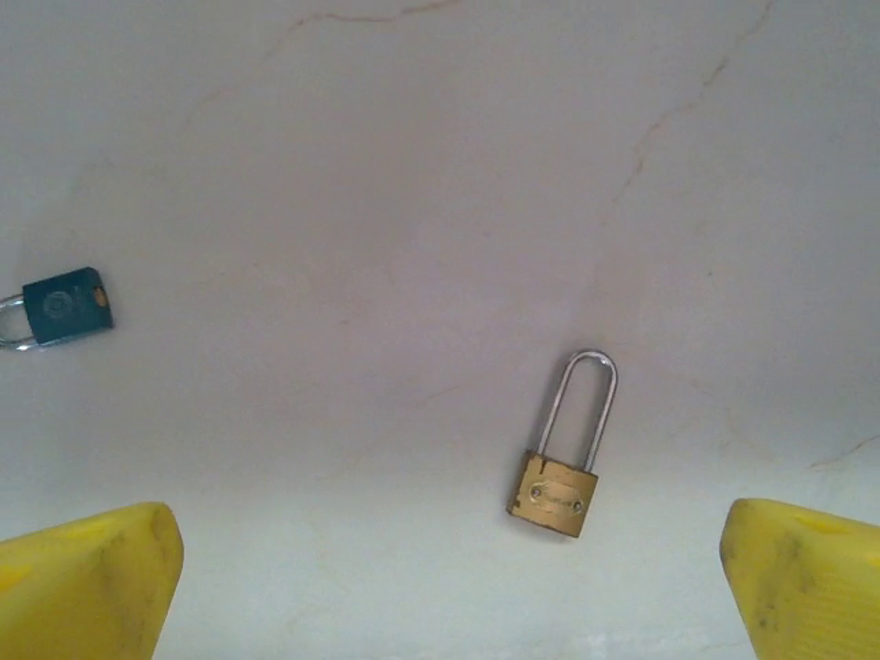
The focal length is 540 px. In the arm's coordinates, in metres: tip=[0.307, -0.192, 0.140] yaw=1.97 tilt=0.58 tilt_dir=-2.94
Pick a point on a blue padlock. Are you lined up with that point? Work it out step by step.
Blue padlock: at (66, 305)
Where the gripper would land: (409, 453)
Error right in the image ≈ -0.129 m
Error up in the image ≈ 0.058 m
Image right, in the arm's axes = (cos(yaw), sin(yaw)) = (cos(1.97), sin(1.97)) = (-0.389, 0.921)
Image up, in the arm's axes = (-sin(yaw), cos(yaw)) = (-0.921, -0.389)
Move = error right · image right + error up · image up = -0.129 · (-0.389, 0.921) + 0.058 · (-0.921, -0.389) = (-0.003, -0.141) m
Goal = tip + move = (0.307, -0.192) + (-0.003, -0.141) = (0.304, -0.333) m
Length of the move = √((-0.003)² + (-0.141)²) = 0.141 m
Lined up (within 0.02 m)? 0.141 ≥ 0.02, so no
